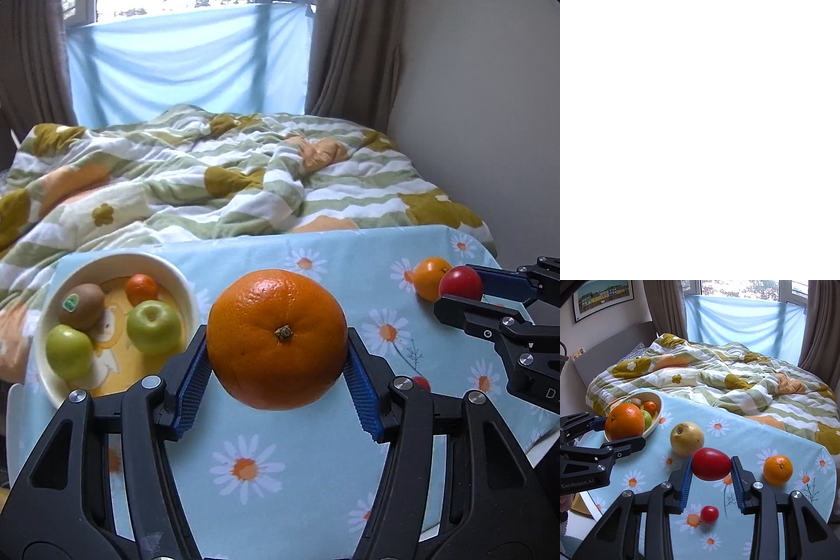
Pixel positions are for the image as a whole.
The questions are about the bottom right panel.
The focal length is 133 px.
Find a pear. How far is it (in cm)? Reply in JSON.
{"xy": [687, 438], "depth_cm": 23.6}
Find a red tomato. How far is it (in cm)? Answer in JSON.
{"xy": [712, 466], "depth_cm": 10.5}
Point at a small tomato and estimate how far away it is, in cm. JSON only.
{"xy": [709, 514], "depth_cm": 17.9}
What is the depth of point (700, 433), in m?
0.256
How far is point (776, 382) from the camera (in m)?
0.658
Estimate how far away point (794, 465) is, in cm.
24.0
